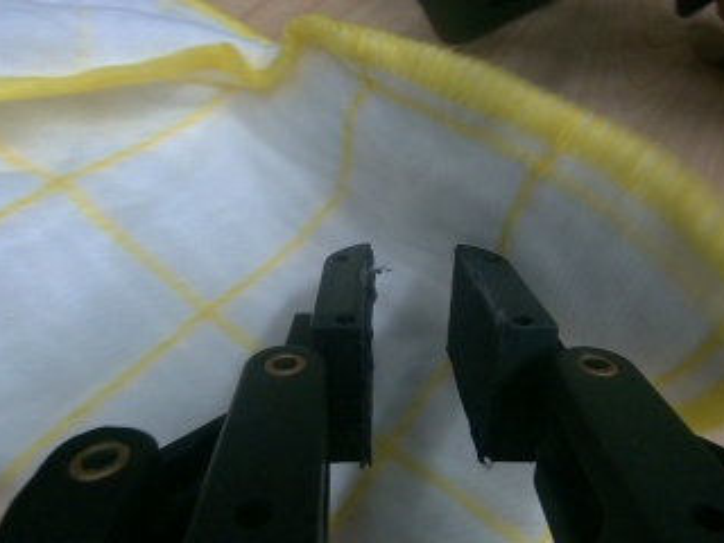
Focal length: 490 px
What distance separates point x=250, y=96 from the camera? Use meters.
0.13 m
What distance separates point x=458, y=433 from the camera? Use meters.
0.11 m
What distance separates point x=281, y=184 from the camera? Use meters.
0.12 m
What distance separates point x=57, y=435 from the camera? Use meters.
0.09 m
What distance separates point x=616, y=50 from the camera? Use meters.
0.19 m
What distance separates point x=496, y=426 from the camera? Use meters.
0.07 m
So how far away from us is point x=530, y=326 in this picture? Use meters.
0.07 m
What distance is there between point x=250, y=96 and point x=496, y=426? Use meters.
0.10 m
